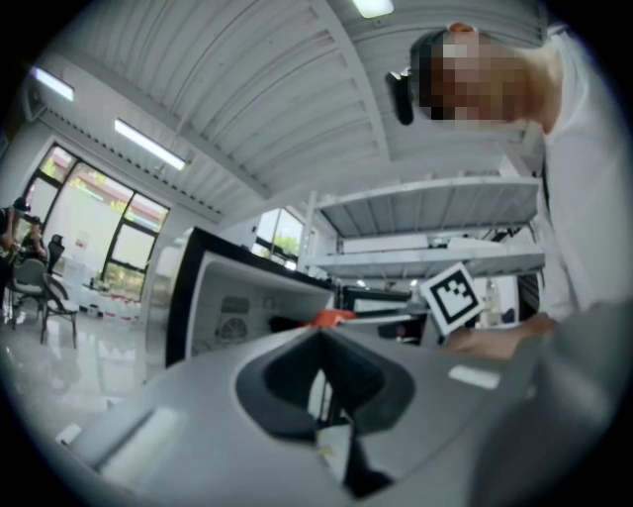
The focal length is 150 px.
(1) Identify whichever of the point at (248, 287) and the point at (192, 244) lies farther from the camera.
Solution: point at (248, 287)
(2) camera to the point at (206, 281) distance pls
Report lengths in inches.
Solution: 12.1
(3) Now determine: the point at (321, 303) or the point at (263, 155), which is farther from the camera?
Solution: point at (263, 155)
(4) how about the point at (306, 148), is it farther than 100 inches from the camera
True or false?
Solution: False
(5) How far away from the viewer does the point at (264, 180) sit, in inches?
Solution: 87.8
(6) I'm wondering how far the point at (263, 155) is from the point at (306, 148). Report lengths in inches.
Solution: 24.1
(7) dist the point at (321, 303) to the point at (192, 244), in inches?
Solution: 15.0
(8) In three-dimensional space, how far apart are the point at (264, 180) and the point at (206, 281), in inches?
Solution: 93.4
